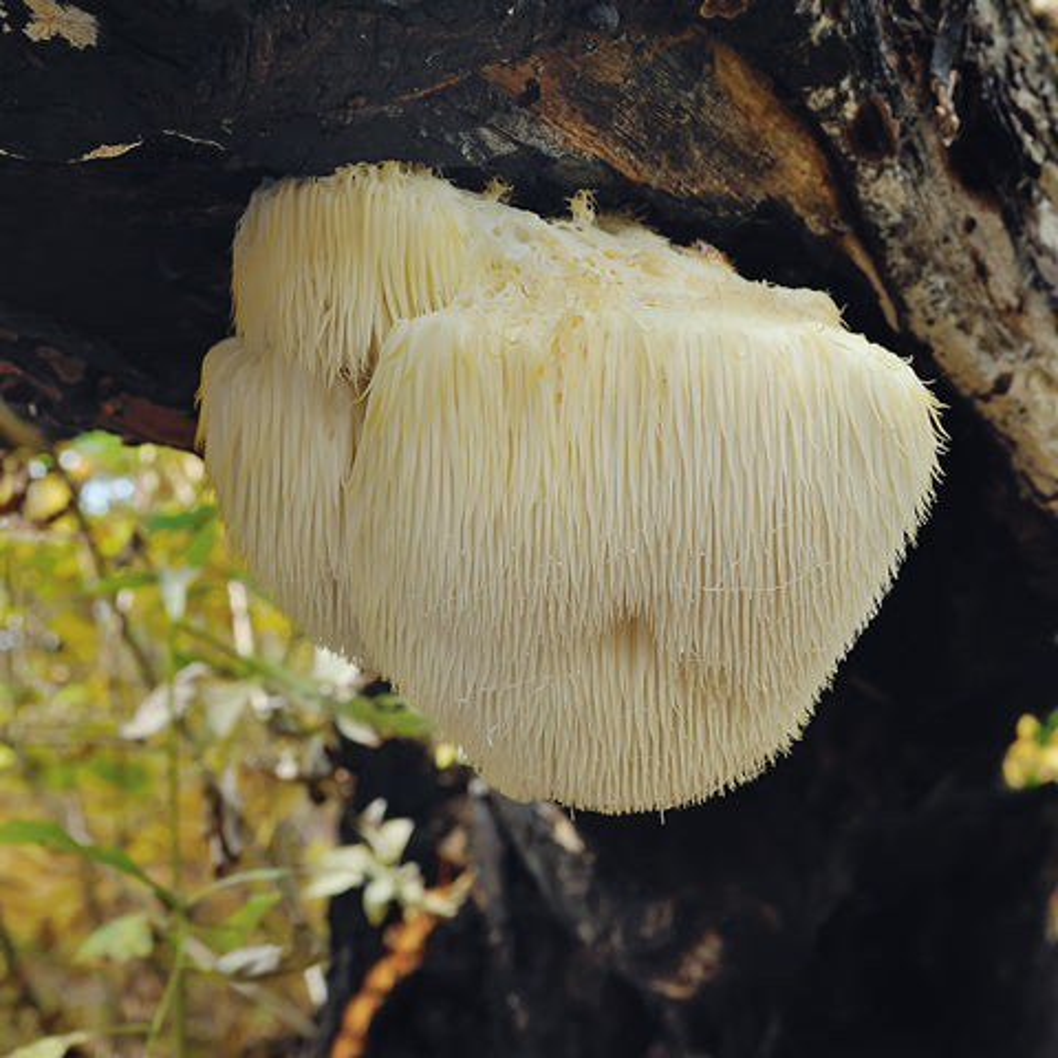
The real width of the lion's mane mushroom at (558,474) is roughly 204 millimeters.
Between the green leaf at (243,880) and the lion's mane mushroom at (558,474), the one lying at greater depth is the green leaf.
